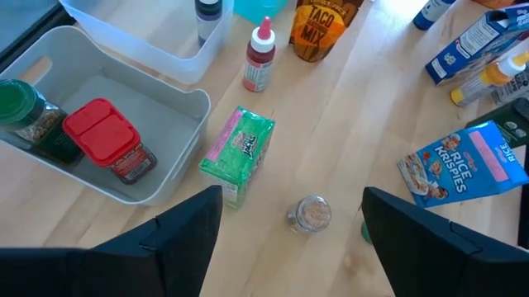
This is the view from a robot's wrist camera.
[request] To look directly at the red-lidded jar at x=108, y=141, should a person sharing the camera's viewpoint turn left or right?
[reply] left
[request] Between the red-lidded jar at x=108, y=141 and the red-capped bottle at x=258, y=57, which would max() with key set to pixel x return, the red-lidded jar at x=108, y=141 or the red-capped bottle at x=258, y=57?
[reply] the red-capped bottle
